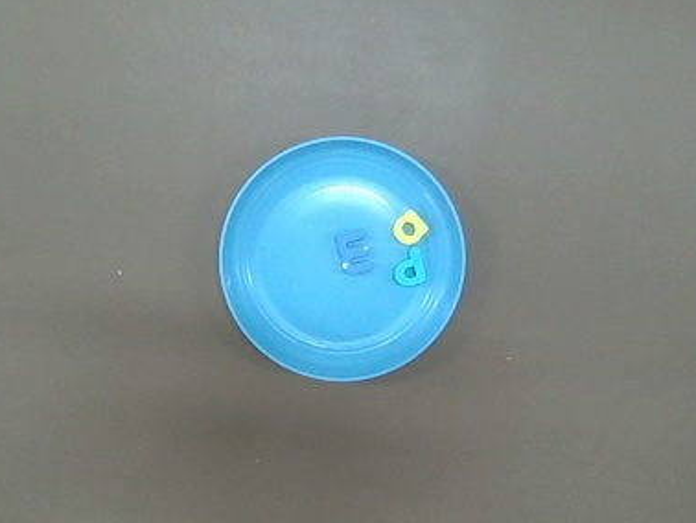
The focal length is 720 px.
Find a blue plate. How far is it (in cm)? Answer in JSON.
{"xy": [301, 306], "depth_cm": 60.0}
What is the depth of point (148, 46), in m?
0.575
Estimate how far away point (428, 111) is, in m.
0.577
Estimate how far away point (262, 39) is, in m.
0.571
